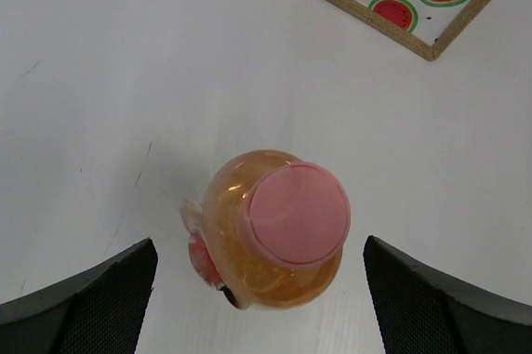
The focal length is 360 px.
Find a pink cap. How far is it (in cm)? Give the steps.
Position in the image: (298, 215)
Edges: (278, 170), (322, 259)
Size in the image = √((322 - 278)² + (259 - 170)²) = 99 px
Actual size ≈ 2.6 cm
Distance from the camera = focal length · actual size / size in the image = 360 · 2.6 / 99 = 9.5 cm
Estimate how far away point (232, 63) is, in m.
0.310
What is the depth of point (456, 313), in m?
0.079
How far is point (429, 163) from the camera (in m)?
0.325
